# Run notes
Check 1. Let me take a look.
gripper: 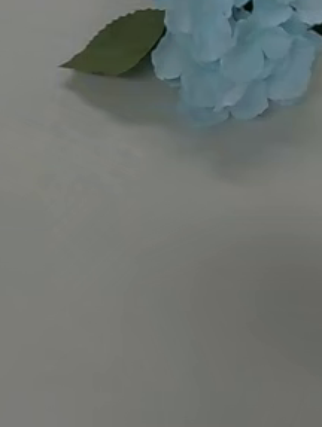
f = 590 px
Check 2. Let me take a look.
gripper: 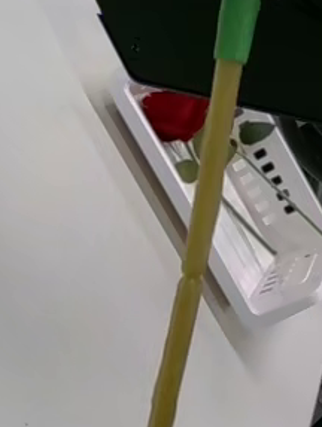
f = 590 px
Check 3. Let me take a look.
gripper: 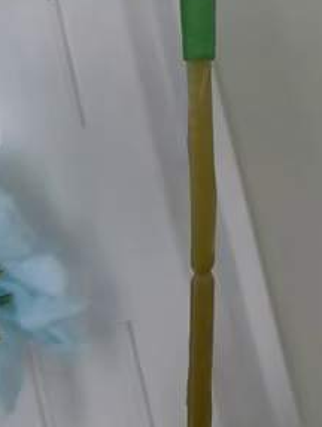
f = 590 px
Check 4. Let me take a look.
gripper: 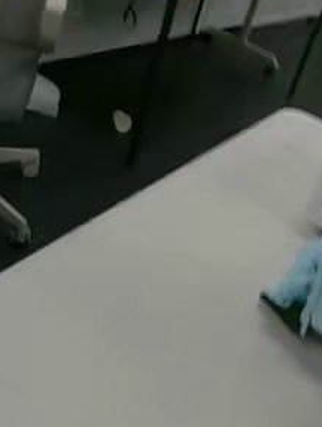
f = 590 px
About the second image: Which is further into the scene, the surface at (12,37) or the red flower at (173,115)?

red flower at (173,115)

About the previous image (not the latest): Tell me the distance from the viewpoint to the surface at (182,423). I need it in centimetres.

30.2

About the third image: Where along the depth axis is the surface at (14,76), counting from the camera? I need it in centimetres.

31.1

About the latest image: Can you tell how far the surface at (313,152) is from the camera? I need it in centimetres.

104.2

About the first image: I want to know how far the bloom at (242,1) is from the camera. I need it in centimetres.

34.2

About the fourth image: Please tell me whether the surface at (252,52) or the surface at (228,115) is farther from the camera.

surface at (252,52)

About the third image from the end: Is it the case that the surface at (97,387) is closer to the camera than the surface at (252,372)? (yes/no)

yes

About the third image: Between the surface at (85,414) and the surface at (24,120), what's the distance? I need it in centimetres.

15.4

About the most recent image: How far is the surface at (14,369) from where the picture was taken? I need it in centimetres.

51.4

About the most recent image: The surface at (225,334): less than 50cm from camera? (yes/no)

no

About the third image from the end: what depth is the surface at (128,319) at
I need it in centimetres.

57.2

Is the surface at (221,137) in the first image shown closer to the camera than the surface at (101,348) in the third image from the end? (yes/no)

yes

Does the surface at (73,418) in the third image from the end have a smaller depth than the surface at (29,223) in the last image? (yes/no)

yes

